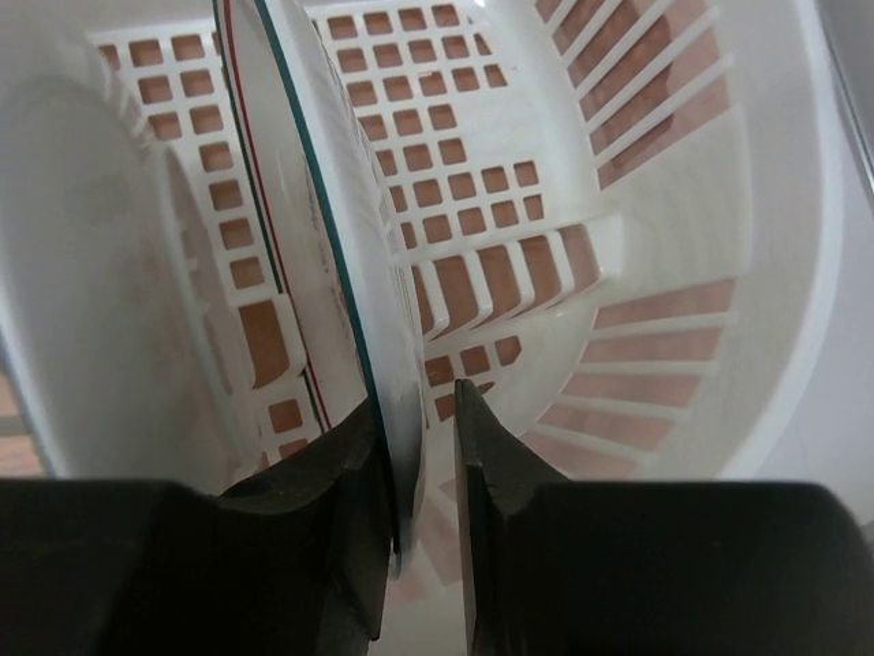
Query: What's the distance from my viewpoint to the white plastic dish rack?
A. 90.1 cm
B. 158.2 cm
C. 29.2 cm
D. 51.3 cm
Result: C
